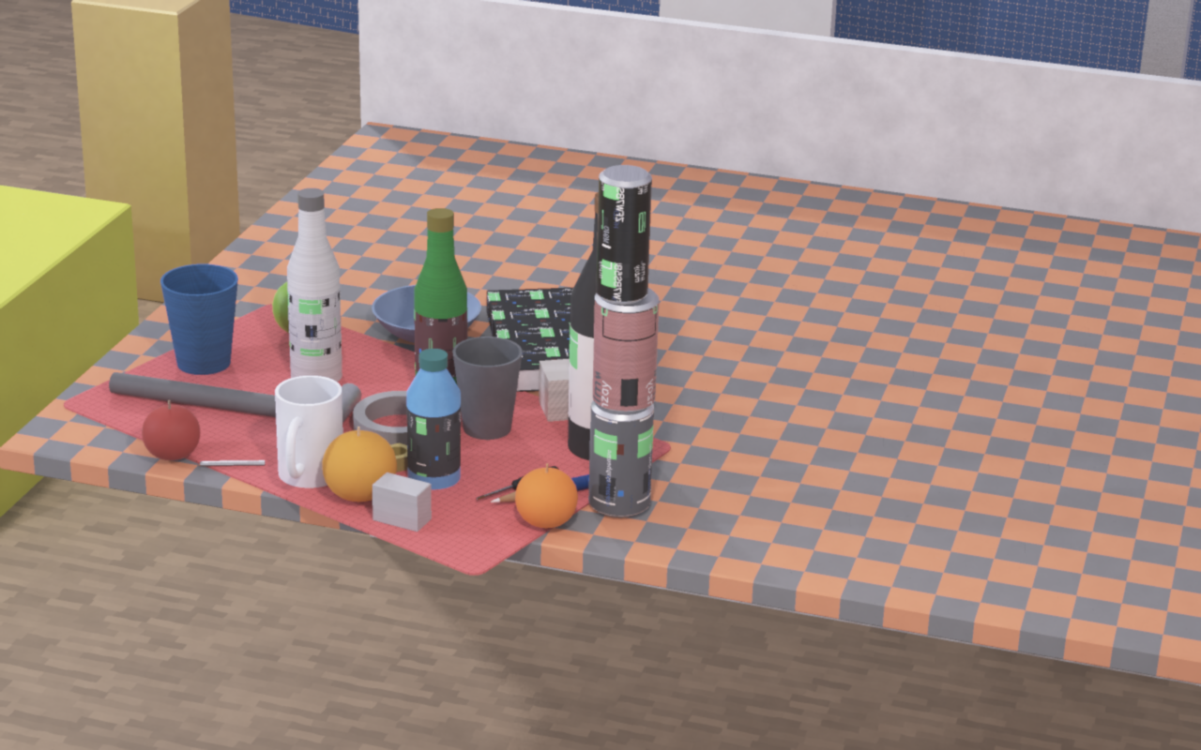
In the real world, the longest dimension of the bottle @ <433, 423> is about fifteen centimetres.
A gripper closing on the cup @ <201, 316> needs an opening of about eight centimetres.
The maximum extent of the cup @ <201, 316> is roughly thirteen centimetres.
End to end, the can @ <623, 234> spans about fourteen centimetres.
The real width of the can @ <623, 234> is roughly five centimetres.
